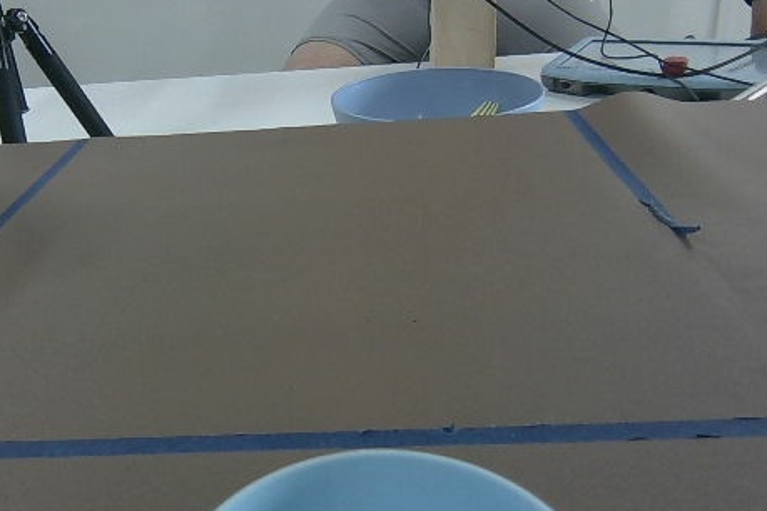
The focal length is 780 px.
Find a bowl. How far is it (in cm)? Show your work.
Position in the image: (416, 94)
Endpoints: (331, 98), (541, 87)
Apparent size = √((541 − 331)² + (98 − 87)²) = 210 px
Physical size ≈ 19.7 cm
Distance from the camera = focal length × physical size ÷ apparent size = 780 × 19.7 ÷ 210 = 73.2 cm
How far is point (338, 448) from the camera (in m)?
0.28
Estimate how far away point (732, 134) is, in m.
0.55
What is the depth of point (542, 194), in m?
0.48
